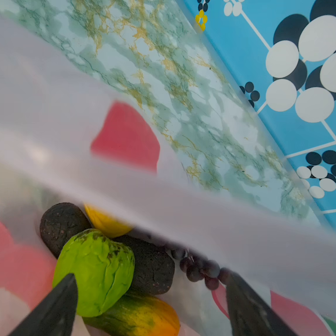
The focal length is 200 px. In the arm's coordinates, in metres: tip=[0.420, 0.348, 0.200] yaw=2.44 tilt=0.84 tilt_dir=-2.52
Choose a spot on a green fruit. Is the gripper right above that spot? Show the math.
Green fruit: pixel (95, 271)
Going straight down, the gripper lands at: (119, 266)
Error right in the picture ≈ -0.022 m
Error up in the picture ≈ -0.003 m
Picture right, in the arm's axes = (cos(yaw), sin(yaw)) = (cos(2.44), sin(2.44)) = (-0.764, 0.645)
Picture up, in the arm's axes = (-sin(yaw), cos(yaw)) = (-0.645, -0.764)
Move = error right · picture right + error up · picture up = -0.022 · (-0.764, 0.645) + (-0.003) · (-0.645, -0.764) = (0.019, -0.012) m
Goal = tip + move = (0.420, 0.348) + (0.019, -0.012) = (0.439, 0.336) m
Length of the move = √(0.019² + (-0.012)²) = 0.022 m
Lined up (within 0.02 m)? 0.022 ≥ 0.02, so no
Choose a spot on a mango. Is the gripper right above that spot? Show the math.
Mango: pixel (137, 320)
Going straight down, the gripper lands at: (119, 266)
Error right in the picture ≈ 0.025 m
Error up in the picture ≈ -0.050 m
Picture right, in the arm's axes = (cos(yaw), sin(yaw)) = (cos(2.44), sin(2.44)) = (-0.764, 0.645)
Picture up, in the arm's axes = (-sin(yaw), cos(yaw)) = (-0.645, -0.764)
Move = error right · picture right + error up · picture up = 0.025 · (-0.764, 0.645) + (-0.050) · (-0.645, -0.764) = (0.013, 0.054) m
Goal = tip + move = (0.420, 0.348) + (0.013, 0.054) = (0.433, 0.402) m
Length of the move = √(0.013² + 0.054²) = 0.056 m
Lined up (within 0.02 m)? 0.056 ≥ 0.02, so no
